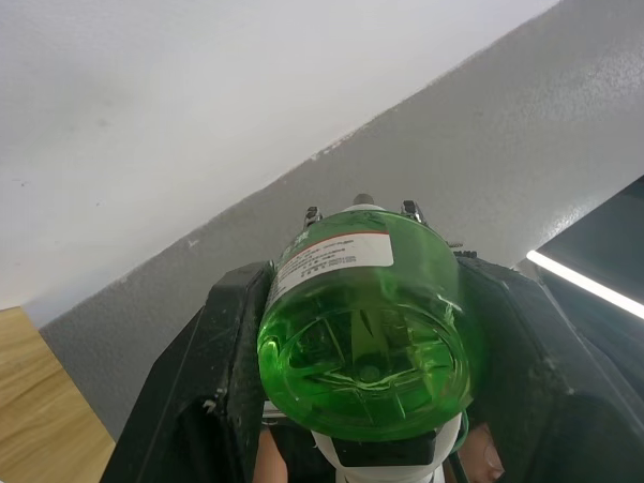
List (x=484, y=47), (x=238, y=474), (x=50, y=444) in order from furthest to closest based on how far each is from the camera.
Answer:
(x=484, y=47) > (x=50, y=444) > (x=238, y=474)

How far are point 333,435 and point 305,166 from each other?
61.8cm

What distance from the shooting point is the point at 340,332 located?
0.240 feet

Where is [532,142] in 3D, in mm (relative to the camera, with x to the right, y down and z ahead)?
(355, -168, 714)

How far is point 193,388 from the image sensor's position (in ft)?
0.201

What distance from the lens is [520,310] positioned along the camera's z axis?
0.067m

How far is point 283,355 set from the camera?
3.02 inches

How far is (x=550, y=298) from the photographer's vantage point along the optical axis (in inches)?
2.76

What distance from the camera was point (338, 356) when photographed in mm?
75

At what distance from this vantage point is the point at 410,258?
0.247 ft

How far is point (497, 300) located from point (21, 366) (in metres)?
0.513

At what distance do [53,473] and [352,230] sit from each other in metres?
0.463

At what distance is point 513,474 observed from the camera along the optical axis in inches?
2.66

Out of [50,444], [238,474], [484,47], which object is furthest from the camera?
[484,47]

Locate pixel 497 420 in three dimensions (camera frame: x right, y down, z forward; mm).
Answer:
(30, 31, 73)

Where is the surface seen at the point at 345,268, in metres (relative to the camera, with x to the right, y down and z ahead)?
(0.004, 0.004, 0.073)

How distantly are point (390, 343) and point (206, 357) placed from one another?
0.030 metres

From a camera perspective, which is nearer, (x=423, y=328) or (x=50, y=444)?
(x=423, y=328)

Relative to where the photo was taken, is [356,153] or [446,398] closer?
[446,398]

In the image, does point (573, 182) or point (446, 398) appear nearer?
point (446, 398)

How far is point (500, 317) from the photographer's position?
0.231ft

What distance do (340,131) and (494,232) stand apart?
321 mm
